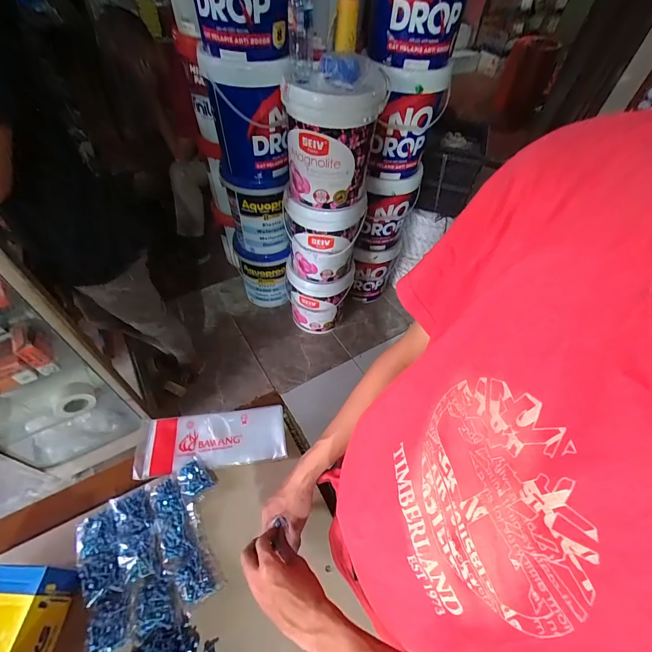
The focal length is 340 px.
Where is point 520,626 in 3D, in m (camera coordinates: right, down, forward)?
(0.117, 0.181, 0.205)

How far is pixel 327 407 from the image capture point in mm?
1696

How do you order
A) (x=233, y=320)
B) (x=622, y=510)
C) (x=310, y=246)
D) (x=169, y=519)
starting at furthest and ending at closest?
(x=233, y=320) > (x=310, y=246) > (x=169, y=519) > (x=622, y=510)

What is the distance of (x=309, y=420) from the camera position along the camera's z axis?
165.6 cm

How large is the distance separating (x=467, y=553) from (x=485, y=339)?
15.4cm

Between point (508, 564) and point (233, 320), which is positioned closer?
point (508, 564)

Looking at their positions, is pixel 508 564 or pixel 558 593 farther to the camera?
pixel 508 564

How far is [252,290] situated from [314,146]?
2.929 ft

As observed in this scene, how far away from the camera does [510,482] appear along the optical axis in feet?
0.707

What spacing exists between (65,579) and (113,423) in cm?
77.0

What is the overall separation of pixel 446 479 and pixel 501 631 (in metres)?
0.093

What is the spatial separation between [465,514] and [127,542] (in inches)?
21.37

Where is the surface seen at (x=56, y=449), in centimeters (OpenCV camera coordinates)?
(-90.4, 41.5, 113.2)

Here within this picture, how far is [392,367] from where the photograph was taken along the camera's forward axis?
443 millimetres

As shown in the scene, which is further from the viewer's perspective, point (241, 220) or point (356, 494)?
point (241, 220)

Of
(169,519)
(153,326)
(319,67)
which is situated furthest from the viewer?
(153,326)

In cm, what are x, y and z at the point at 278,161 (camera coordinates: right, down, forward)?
(-17.7, -61.7, 128.9)

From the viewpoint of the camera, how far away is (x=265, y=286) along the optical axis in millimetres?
1747

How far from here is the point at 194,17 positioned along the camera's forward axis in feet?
3.656

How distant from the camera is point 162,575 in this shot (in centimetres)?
51.6

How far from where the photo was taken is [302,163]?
3.618 feet

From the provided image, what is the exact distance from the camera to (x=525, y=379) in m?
0.210

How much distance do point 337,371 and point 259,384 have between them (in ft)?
1.247
